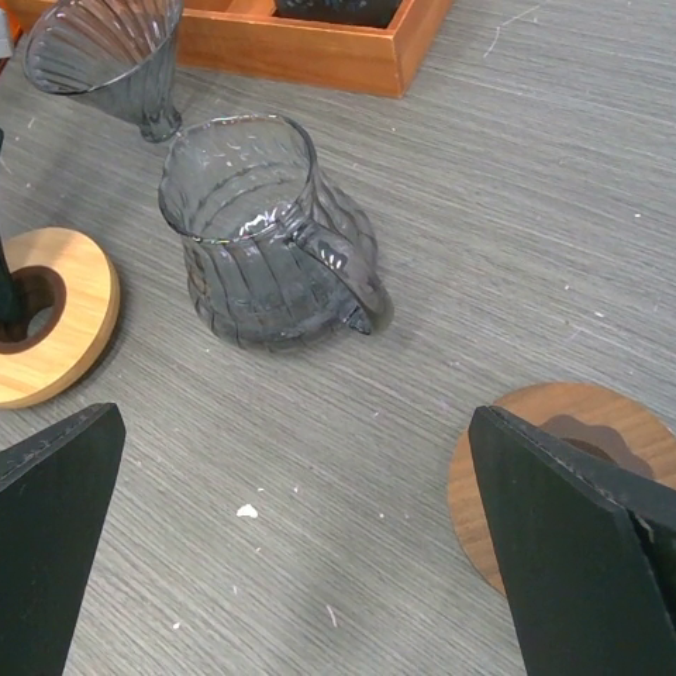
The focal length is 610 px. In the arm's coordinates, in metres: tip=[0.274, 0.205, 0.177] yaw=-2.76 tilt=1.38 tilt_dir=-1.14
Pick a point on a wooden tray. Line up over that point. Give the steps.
Wooden tray: pixel (238, 41)
Where the gripper would land: (378, 544)
Offset right in the picture ≈ -0.070 m
Offset up in the picture ≈ 0.330 m
Picture right, in the arm's axes = (cos(yaw), sin(yaw)) = (cos(-2.76), sin(-2.76)) = (-0.928, -0.372)
Picture up, in the arm's axes = (-sin(yaw), cos(yaw)) = (0.372, -0.928)
Move = offset right · picture right + offset up · picture up = -0.070 · (-0.928, -0.372) + 0.330 · (0.372, -0.928) = (0.188, -0.280) m
Goal = tip + move = (0.274, 0.205) + (0.188, -0.280) = (0.462, -0.075) m
Length of the move = √(0.188² + (-0.280)²) = 0.337 m
Lined up before the move (within 0.02 m)? 0.337 ≥ 0.02, so no
